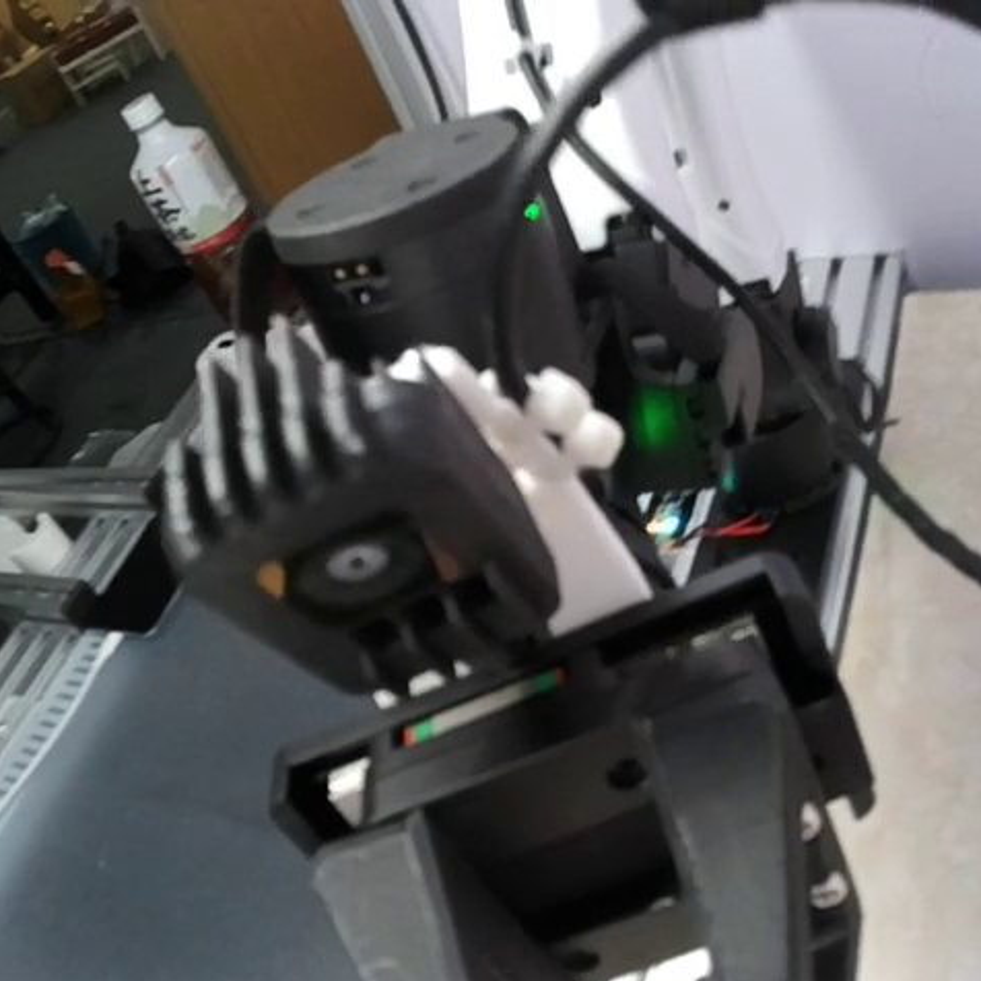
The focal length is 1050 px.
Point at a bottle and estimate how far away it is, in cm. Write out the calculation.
Pixel: (182, 176)
Opposite edges: (157, 224), (231, 179)
Size in pixels = sqrt((231 - 157)^2 + (224 - 179)^2) = 87 px
Real size ≈ 7.3 cm
Distance from the camera = focal length * real size / size in pixels = 1050 * 7.3 / 87 = 88.1 cm
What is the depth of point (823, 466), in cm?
52.8
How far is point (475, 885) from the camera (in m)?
0.17
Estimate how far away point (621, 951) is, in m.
0.19
